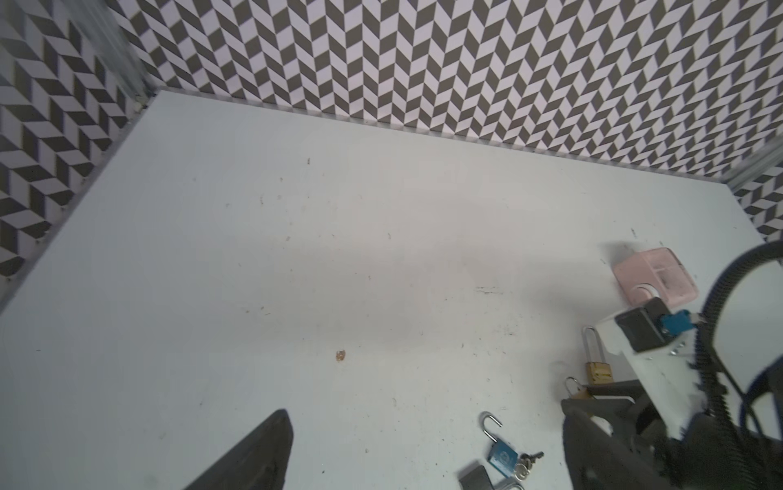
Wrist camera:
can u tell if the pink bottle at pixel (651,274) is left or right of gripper Right.
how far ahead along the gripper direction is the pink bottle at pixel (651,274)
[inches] Approximately 10.7 inches.
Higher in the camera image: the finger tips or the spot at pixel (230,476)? The finger tips.
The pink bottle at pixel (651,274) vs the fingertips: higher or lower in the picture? Higher.
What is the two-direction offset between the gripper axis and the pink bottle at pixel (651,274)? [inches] 12.5 inches to the right, then 3.4 inches down.
